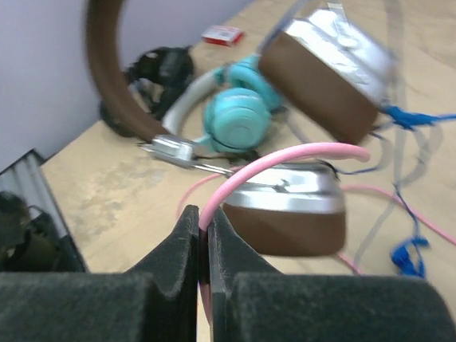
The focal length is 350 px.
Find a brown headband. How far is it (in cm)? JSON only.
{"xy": [98, 55], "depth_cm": 21.7}
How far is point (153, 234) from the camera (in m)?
0.457
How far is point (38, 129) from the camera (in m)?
0.674
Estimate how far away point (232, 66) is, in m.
0.492
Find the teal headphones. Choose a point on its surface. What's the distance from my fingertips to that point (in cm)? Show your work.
Where the fingertips would meet: at (203, 212), depth ≈ 15.0 cm
Teal headphones: at (241, 107), depth ≈ 43.4 cm
Ahead = object depth - fingertip depth = 43.4 - 15.0 = 28.4 cm
Right of the fingertips ≈ 4.5 cm
Down from the fingertips ≈ -10.3 cm
Distance = √(ahead² + right² + down²) = √(28.4² + 4.5² + (-10.3)²) = 30.5 cm
